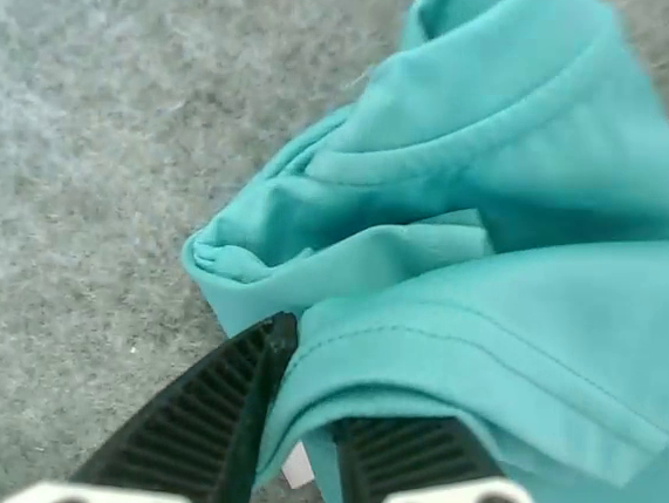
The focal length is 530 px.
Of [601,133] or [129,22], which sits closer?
[601,133]

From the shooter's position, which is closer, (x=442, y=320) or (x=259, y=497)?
(x=442, y=320)

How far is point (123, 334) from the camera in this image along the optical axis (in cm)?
15.5

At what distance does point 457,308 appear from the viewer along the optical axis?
10.1 cm

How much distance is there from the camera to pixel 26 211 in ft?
0.47

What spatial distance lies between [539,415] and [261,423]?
0.170 ft

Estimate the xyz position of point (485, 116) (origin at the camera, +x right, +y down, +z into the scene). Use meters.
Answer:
(0.031, -0.028, 0.109)

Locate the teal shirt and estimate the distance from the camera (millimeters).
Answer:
(518, 197), 119 millimeters

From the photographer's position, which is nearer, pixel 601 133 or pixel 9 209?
pixel 601 133

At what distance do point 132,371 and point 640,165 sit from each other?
0.14 metres

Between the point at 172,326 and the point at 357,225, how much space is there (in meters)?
0.07

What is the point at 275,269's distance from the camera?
5.03 inches

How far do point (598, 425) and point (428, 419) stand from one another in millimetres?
34

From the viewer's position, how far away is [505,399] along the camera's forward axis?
3.68 inches

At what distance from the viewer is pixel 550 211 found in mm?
121

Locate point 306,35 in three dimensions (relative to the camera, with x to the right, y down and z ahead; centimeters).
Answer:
(-0.7, -5.4, 13.3)

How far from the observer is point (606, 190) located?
0.11 metres

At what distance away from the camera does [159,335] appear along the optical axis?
0.15 metres
